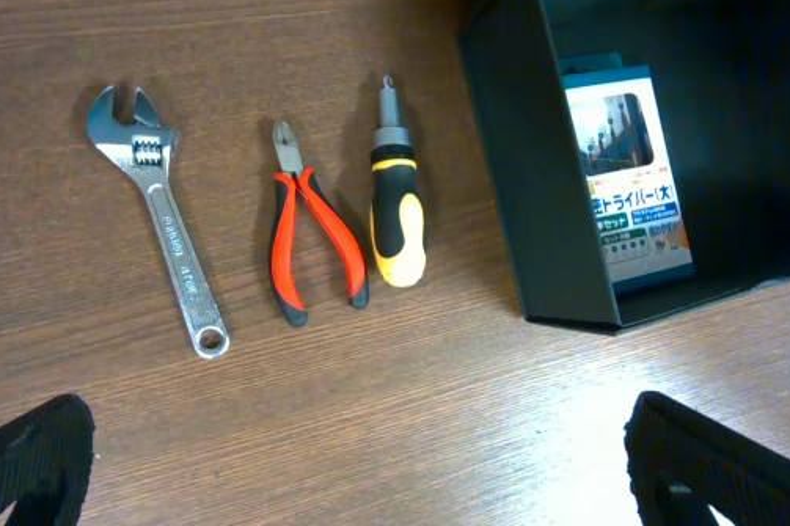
Prompt: What distance is the yellow-black screwdriver from the robot's fingertips (inches)? Leave out the unit.
Response: 7.1

Prompt: On which side, left or right, of the fingers is the silver wrench?
Response: left

Prompt: if the hand moves 3.2 in straight ahead, does it still fall short of the silver wrench
Write 1 for yes and 0 for no.
Response: 1

